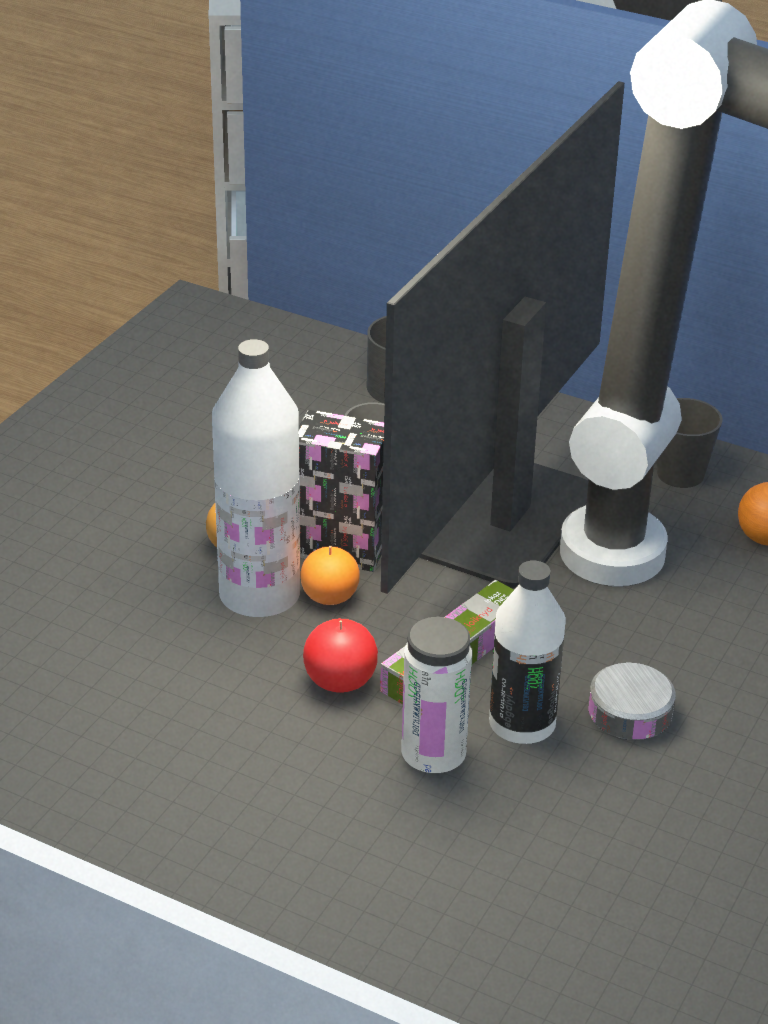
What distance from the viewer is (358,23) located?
8.429 ft

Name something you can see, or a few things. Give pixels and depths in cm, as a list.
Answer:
- jar (436, 694): 186.9 cm
- can (631, 701): 197.5 cm

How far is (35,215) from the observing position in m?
4.24

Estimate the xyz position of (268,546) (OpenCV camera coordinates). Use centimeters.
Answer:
(-12.0, 3.6, 207.0)

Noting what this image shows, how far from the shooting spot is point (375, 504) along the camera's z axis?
84.12 inches

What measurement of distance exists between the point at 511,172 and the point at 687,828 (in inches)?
40.20

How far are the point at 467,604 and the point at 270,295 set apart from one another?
36.87 inches

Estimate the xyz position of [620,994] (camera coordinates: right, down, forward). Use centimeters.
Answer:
(20.5, 41.8, 172.4)

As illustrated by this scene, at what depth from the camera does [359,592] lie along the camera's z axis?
2.16 metres

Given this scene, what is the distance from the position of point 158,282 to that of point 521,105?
5.371ft

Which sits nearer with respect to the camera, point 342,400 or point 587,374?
point 342,400

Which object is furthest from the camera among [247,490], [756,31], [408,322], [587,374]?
[756,31]

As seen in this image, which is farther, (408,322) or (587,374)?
(587,374)

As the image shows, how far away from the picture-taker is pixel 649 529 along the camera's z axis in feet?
7.23

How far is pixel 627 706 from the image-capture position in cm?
196.9

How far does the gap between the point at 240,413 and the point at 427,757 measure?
1.274 feet

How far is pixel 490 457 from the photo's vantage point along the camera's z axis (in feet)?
7.16

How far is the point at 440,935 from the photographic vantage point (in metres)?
1.77
